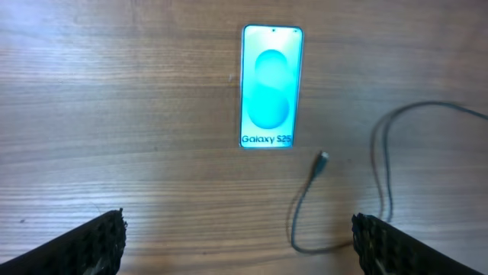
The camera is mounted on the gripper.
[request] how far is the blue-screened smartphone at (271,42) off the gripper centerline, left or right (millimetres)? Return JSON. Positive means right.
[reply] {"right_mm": 32}
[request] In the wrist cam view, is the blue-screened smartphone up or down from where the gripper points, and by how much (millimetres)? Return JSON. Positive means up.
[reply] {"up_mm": 46}
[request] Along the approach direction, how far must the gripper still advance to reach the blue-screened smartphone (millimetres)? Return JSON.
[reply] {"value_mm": 234}
